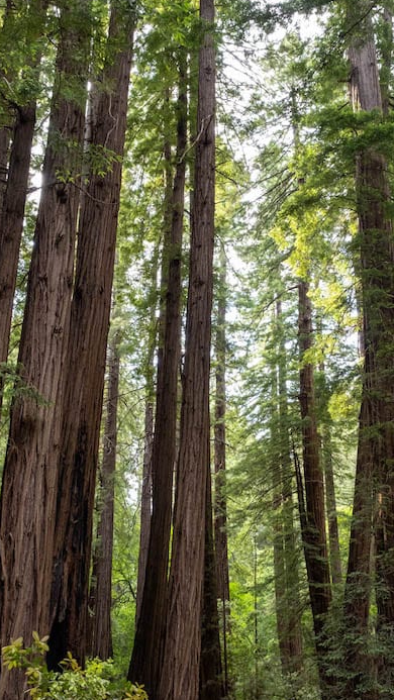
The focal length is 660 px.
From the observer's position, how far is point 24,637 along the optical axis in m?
6.89

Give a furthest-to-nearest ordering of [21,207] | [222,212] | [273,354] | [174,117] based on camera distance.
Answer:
[273,354]
[222,212]
[174,117]
[21,207]

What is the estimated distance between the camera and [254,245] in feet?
71.2

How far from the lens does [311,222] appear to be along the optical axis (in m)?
14.4

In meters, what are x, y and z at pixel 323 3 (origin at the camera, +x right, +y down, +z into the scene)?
(1.76, -4.79, 9.43)

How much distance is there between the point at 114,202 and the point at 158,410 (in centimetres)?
523

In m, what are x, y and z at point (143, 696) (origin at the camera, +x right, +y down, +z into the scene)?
(-0.41, 2.68, 4.91)

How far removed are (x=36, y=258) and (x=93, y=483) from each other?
3386 millimetres

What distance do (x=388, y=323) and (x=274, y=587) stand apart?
1196 cm

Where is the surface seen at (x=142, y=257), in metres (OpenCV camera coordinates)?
(-1.51, -2.58, 18.53)

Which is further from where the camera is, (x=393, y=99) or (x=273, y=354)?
(x=273, y=354)

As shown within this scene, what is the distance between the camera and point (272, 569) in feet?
117

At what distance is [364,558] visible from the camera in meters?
13.1

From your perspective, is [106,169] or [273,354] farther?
[273,354]

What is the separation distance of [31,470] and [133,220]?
11.5 m

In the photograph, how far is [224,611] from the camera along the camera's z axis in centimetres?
2127

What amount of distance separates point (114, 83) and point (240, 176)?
8263 mm

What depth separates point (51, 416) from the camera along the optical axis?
26.1 ft

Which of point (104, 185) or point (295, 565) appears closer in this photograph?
point (104, 185)

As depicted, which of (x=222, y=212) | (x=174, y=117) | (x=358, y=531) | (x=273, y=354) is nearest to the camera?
(x=358, y=531)

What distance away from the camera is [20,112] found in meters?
9.59

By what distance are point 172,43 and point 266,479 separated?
12439mm

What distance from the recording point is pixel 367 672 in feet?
39.8
